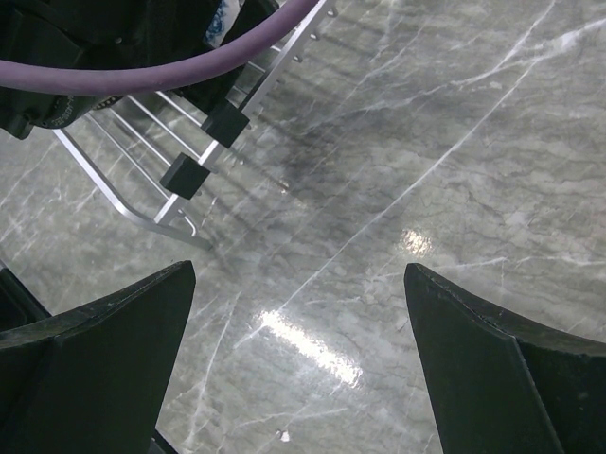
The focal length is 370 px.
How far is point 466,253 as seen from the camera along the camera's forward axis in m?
0.262

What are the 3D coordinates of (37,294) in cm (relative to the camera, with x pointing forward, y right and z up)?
(45.3, -33.5, -8.6)

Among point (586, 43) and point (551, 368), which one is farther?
point (586, 43)

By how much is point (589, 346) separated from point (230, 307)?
0.963 feet

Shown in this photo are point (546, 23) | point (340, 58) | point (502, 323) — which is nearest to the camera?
point (502, 323)

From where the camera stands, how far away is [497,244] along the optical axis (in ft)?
0.838

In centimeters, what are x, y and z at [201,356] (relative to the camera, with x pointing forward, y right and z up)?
(33.3, -9.8, -11.8)

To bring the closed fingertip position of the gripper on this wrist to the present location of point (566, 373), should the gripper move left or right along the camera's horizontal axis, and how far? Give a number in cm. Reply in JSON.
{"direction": "right", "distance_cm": 4.4}

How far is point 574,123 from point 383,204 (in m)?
0.142

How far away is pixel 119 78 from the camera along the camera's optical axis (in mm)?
133

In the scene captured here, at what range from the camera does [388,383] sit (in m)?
0.262

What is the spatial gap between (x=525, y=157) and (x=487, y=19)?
0.125 m

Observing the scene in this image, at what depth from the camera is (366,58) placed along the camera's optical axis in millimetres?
338

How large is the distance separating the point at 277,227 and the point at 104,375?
0.813 ft

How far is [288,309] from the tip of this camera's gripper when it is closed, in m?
0.168

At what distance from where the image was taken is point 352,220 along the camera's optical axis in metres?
0.304

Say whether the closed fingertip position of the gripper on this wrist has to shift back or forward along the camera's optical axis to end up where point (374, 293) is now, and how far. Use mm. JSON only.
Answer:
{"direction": "forward", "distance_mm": 133}

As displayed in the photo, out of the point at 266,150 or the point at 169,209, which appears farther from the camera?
the point at 266,150

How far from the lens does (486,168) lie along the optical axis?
0.271 m

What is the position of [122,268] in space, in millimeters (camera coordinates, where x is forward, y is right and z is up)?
(402, -203, -47)

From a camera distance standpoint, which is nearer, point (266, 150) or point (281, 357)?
point (281, 357)

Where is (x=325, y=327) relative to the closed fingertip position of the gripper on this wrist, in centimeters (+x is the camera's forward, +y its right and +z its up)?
(14.2, 1.7, -6.2)

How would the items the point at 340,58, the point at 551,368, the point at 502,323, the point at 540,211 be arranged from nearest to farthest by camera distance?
the point at 551,368 < the point at 502,323 < the point at 540,211 < the point at 340,58

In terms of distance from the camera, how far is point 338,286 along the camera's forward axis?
29.5cm

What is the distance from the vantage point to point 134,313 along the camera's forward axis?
10.2 cm

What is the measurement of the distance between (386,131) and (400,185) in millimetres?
50

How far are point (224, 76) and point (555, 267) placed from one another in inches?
10.24
